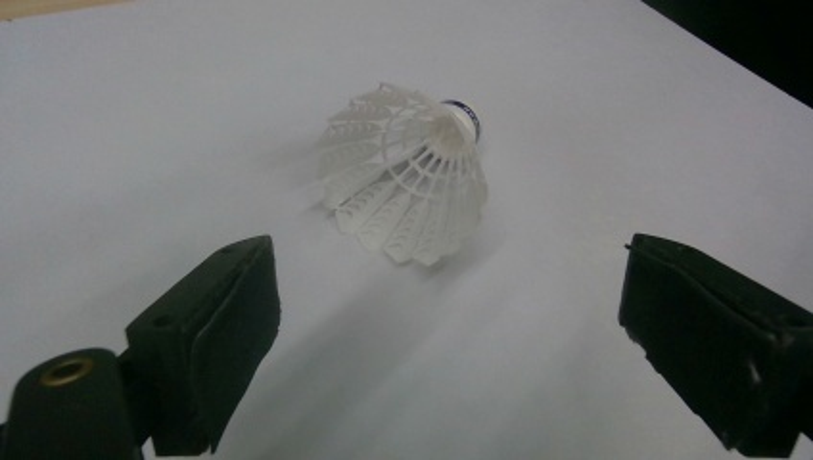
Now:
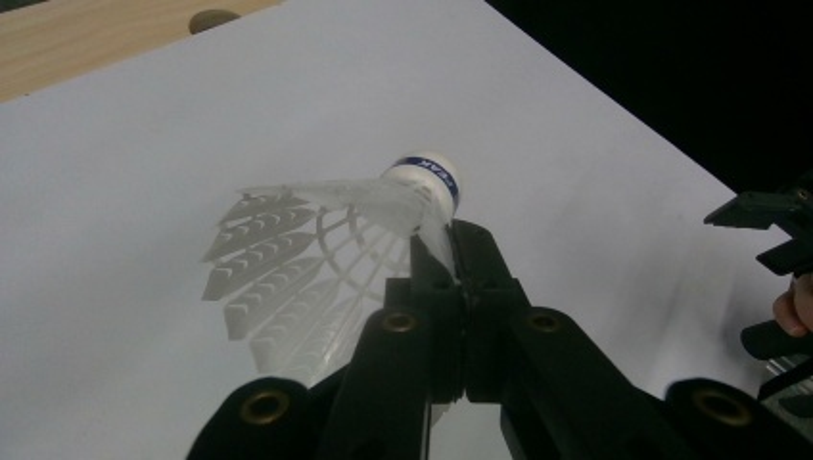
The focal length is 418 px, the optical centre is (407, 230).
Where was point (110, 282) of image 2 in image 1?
[28, 305]
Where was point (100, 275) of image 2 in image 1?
[16, 290]
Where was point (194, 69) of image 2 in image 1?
[245, 19]
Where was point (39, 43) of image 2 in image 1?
out of view
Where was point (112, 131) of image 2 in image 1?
[110, 77]
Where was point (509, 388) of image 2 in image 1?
on the gripper
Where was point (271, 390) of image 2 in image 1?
on the gripper
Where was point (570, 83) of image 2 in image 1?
[753, 90]
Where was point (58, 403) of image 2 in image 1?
out of view
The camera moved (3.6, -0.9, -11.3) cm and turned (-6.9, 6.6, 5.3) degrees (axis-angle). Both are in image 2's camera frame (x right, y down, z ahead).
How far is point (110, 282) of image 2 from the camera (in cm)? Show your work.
In image 1: (28, 305)
Lens distortion: small
With the camera's turn undone = (28, 305) rotated by (6.9, -6.6, -5.3) degrees = (-53, 300)
Disparity in x = -53 - 110 = -163 px
Pixels from centre = -53 - 407 = -460 px
Depth = (focal length * move right - pixels from centre * move ahead) / disparity = (418 * 3.6 - (-460) * (-11.3)) / (-163) = (1504.8 - 5198) / (-163) = -3693.2 / (-163) = 22.7 cm
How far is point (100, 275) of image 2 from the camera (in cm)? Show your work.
In image 1: (16, 290)
Lens distortion: small
With the camera's turn undone = (16, 290) rotated by (6.9, -6.6, -5.3) degrees = (-72, 286)
Disparity in x = -72 - 100 = -172 px
Pixels from centre = -72 - 407 = -479 px
Depth = (focal length * move right - pixels from centre * move ahead) / disparity = (418 * 3.6 - (-479) * (-11.3)) / (-172) = (1504.8 - 5412.7) / (-172) = -3907.9 / (-172) = 22.7 cm
